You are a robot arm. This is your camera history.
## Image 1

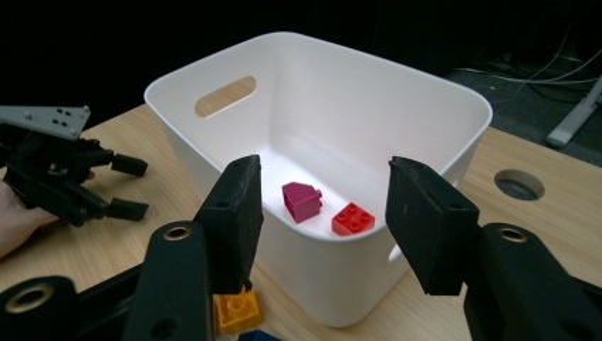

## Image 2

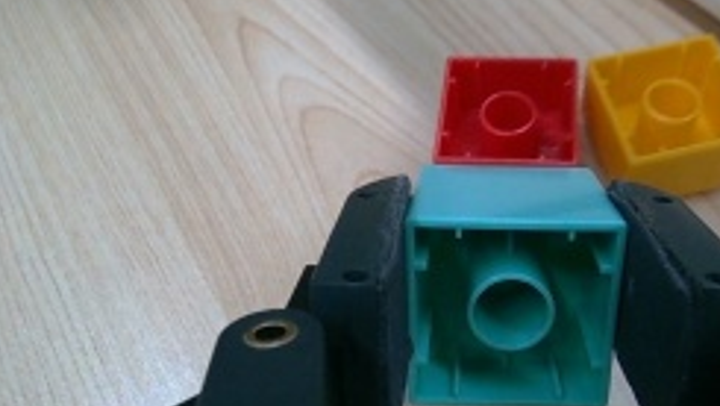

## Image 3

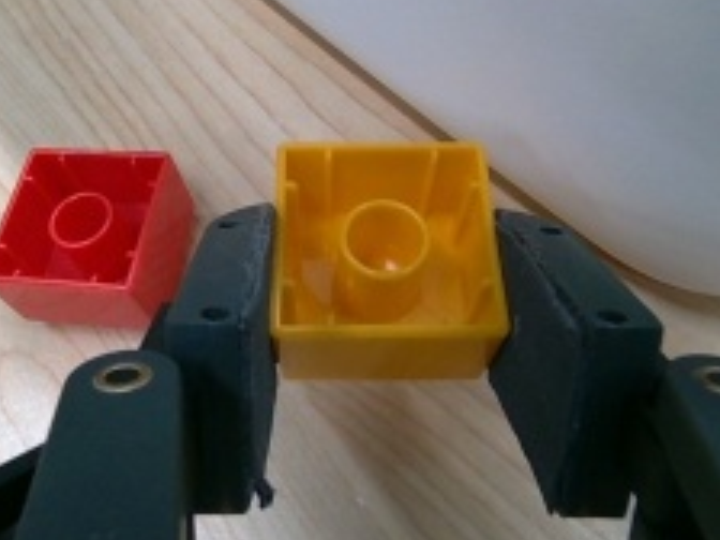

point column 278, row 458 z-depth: 13 centimetres
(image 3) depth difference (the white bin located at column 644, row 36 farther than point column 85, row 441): 3 centimetres
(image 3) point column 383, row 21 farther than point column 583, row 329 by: 6 centimetres
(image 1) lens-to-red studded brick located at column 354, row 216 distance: 31 centimetres
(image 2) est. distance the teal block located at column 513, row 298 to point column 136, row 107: 14 centimetres
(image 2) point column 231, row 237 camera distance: 17 centimetres
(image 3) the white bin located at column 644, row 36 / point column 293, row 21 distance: 12 centimetres
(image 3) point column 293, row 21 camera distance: 19 centimetres
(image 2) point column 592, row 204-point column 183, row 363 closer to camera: point column 592, row 204
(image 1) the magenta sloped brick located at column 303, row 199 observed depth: 32 centimetres
